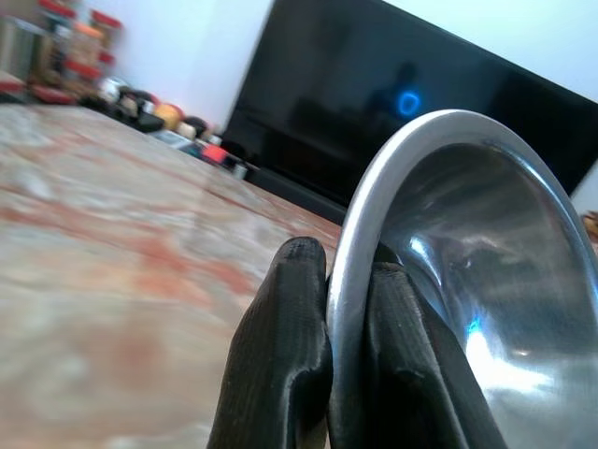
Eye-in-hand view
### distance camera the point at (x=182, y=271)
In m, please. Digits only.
0.388

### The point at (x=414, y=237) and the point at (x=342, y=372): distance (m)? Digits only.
0.089

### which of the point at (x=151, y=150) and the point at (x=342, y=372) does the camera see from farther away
point at (x=151, y=150)

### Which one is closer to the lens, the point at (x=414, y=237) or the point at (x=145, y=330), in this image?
point at (x=414, y=237)

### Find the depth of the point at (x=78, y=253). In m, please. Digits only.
0.342

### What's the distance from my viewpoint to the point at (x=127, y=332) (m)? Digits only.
0.283

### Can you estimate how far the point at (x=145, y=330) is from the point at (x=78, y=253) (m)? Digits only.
0.110

